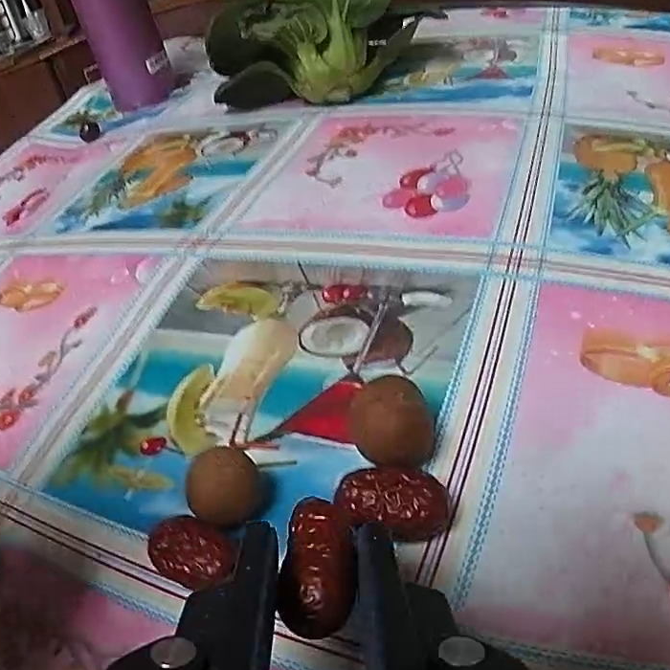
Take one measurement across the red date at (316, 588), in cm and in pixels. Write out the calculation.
Actual size ~ 2.9 cm
Endpoints: (307, 639), (332, 504)
Size in pixels = sqrt((332 - 307)**2 + (639 - 504)**2) = 137 px
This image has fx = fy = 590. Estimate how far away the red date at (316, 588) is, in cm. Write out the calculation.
Depth = focal length * actual size / size in pixels = 590 * 2.9 / 137 = 12.5 cm
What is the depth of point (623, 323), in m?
0.18
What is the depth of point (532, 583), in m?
0.13
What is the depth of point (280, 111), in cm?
36.9
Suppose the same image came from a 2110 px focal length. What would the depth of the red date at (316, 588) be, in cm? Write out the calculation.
Depth = focal length * actual size / size in pixels = 2110 * 2.9 / 137 = 44.7 cm
